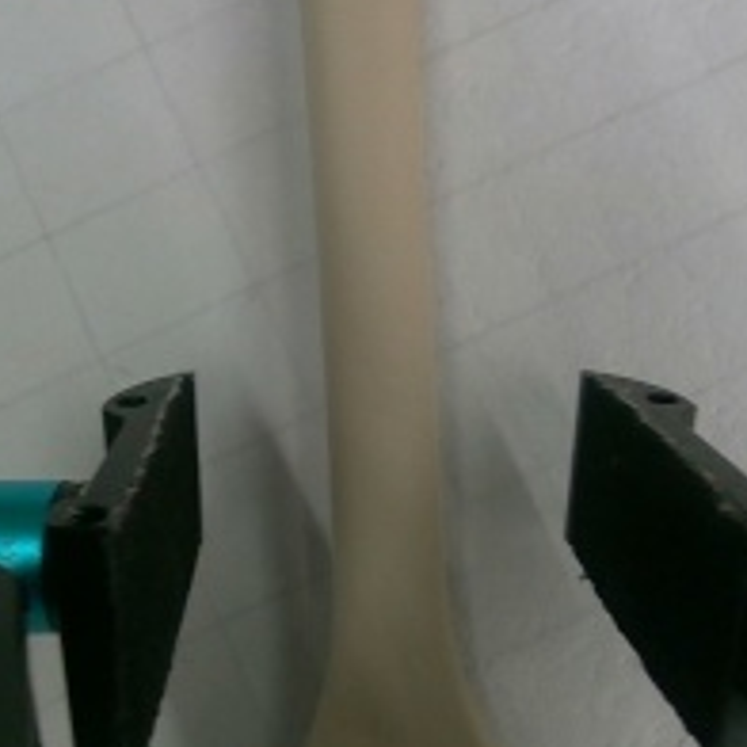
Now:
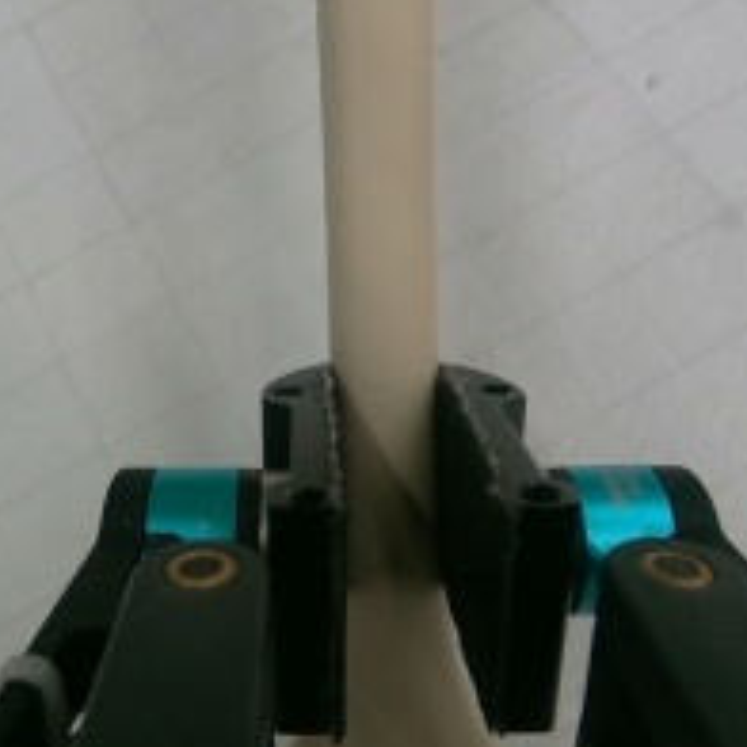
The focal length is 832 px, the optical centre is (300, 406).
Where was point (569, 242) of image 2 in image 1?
[660, 20]
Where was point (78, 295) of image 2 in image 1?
[18, 30]
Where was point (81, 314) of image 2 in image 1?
[22, 56]
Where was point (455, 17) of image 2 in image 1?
out of view
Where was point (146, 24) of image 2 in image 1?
out of view
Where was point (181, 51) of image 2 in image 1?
out of view
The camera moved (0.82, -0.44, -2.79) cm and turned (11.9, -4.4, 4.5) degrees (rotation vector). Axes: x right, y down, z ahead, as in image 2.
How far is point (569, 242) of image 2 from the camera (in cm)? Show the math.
Match in image 1: (660, 20)
Lens distortion: small
Corrected for the turn = (660, 20) rotated by (-11.9, 4.4, -4.5) degrees = (684, 177)
Parallax in x = 684 - 569 = 115 px
Pixels from centre = 684 - 300 = 384 px
Depth = (focal length × move right - pixels from centre × move ahead) / parallax = (832 × 0.82 - 384 × (-2.79)) / 115 = (682.24 - (-1071.36)) / 115 = 1753.6 / 115 = 15.2 cm
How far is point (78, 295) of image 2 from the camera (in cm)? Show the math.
Match in image 1: (18, 30)
Lens distortion: small
Corrected for the turn = (18, 30) rotated by (-11.9, 4.4, -4.5) degrees = (84, 247)
Parallax in y = 247 - 295 = -48 px
Pixels from centre = 247 - 406 = -159 px
Depth = (focal length × move down - pixels from centre × move ahead) / parallax = (832 × (-0.44) - (-159) × (-2.79)) / (-48) = (-366.08 - 443.61) / (-48) = -809.69 / (-48) = 16.9 cm
